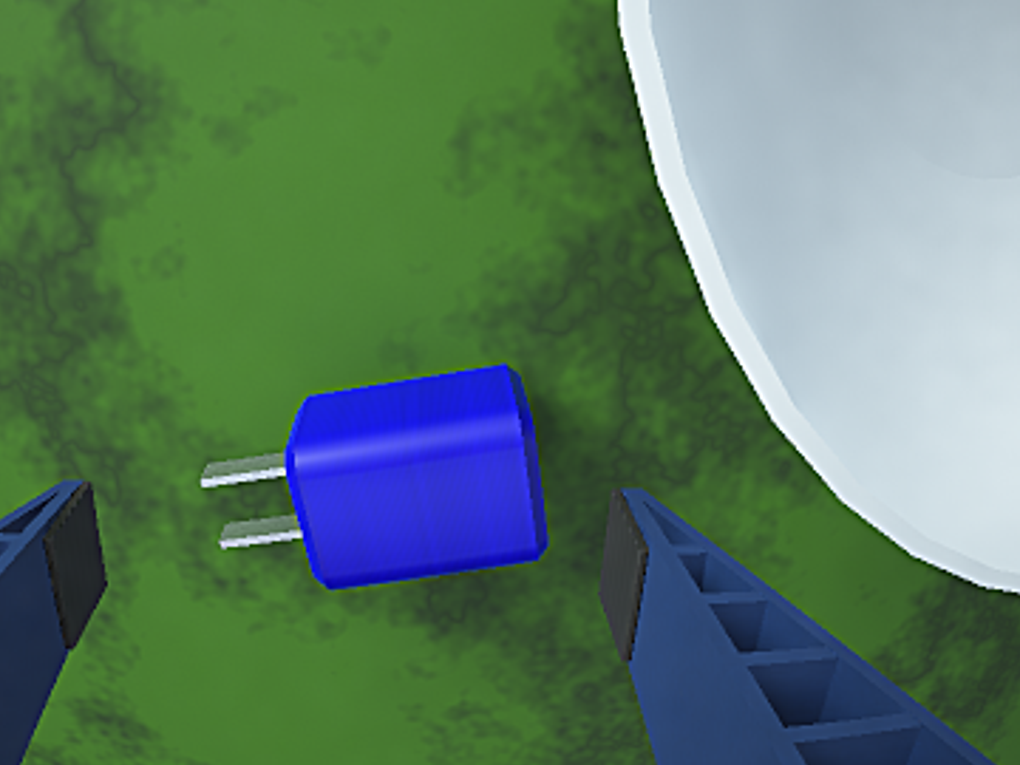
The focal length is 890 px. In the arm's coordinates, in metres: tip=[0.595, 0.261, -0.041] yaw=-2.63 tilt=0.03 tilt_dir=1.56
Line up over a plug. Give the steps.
Plug: pixel (406, 480)
Spot straight below the gripper: (357, 477)
Error right in the picture ~ 0.008 m
Error up in the picture ~ -0.001 m
Picture right, in the arm's axes = (cos(yaw), sin(yaw)) = (cos(-2.63), sin(-2.63)) = (-0.872, -0.490)
Picture up, in the arm's axes = (-sin(yaw), cos(yaw)) = (0.490, -0.872)
Move = error right * picture right + error up * picture up = 0.008 * (-0.872, -0.490) + (-0.001) * (0.490, -0.872) = (-0.007, -0.003) m
New position = tip + move = (0.595, 0.261) + (-0.007, -0.003) = (0.588, 0.258) m
Length of the move = sqrt((-0.007)**2 + (-0.003)**2) = 0.008 m
Already lined up (within 0.02 m)? 0.008 < 0.02, so yes
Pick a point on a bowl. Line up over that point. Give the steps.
Bowl: pixel (993, 111)
Spot straight below the gripper: (357, 477)
Error right in the picture ~ 0.118 m
Error up in the picture ~ 0.063 m
Picture right, in the arm's axes = (cos(yaw), sin(yaw)) = (cos(-2.63), sin(-2.63)) = (-0.872, -0.490)
Picture up, in the arm's axes = (-sin(yaw), cos(yaw)) = (0.490, -0.872)
Move = error right * picture right + error up * picture up = 0.118 * (-0.872, -0.490) + 0.063 * (0.490, -0.872) = (-0.072, -0.113) m
New position = tip + move = (0.595, 0.261) + (-0.072, -0.113) = (0.523, 0.148) m
Length of the move = sqrt((-0.072)**2 + (-0.113)**2) = 0.134 m
Already lined up (within 0.02 m)? 0.134 >= 0.02, so no
